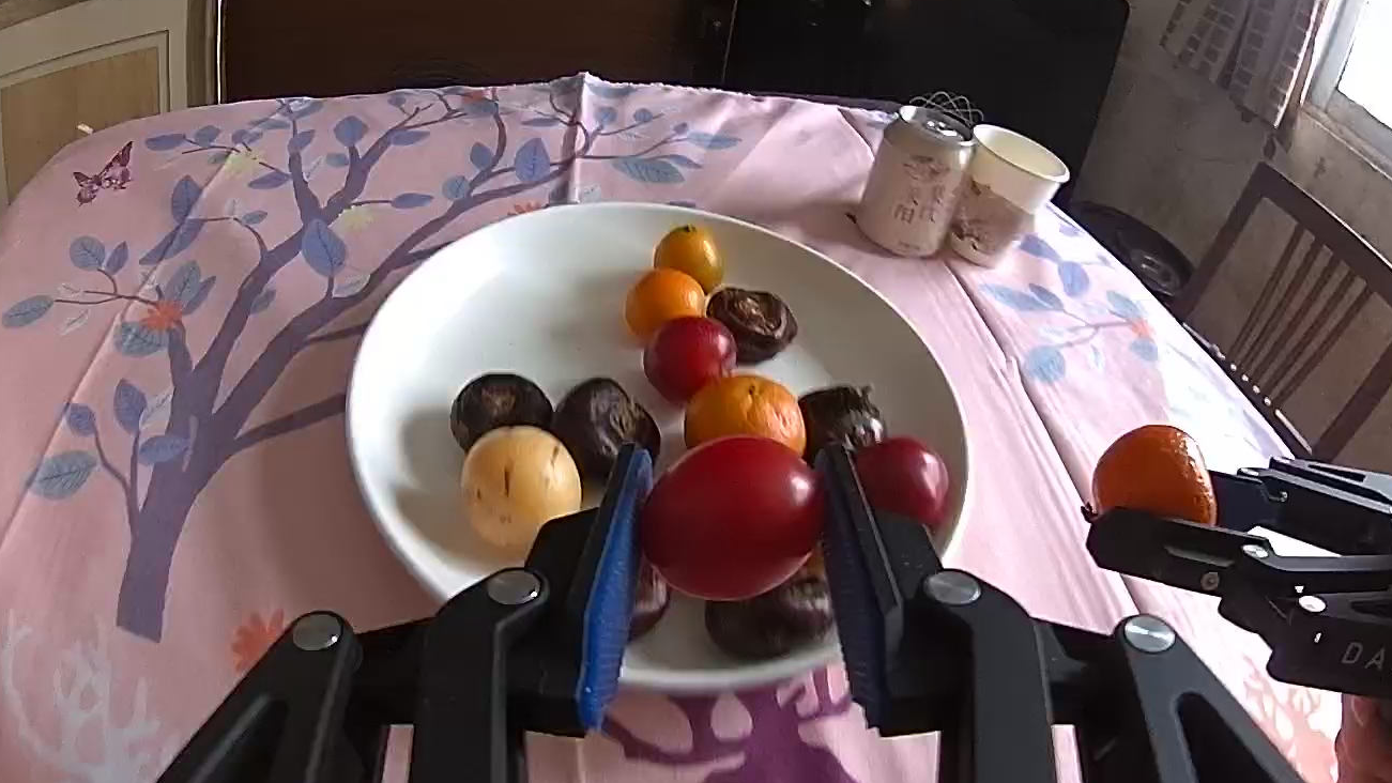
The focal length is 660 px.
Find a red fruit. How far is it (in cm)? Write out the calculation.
Position in the image: (687, 354)
Edge pixels: (648, 380), (727, 328)
Size in the image = √((727 - 648)² + (380 - 328)²) = 95 px
Actual size ≈ 4.0 cm
Depth = focal length · actual size / size in the image = 660 · 4.0 / 95 = 27.8 cm
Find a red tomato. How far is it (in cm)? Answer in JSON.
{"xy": [729, 523], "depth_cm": 10.5}
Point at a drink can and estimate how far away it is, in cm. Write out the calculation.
Position in the image: (913, 185)
Edge pixels: (872, 167), (957, 195)
Size in the image = √((957 - 872)² + (195 - 167)²) = 89 px
Actual size ≈ 6.0 cm
Depth = focal length · actual size / size in the image = 660 · 6.0 / 89 = 44.5 cm
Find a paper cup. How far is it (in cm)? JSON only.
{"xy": [1014, 180], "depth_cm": 40.3}
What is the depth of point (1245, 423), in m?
0.35
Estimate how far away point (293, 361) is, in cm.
25.7
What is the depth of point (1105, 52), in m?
1.28
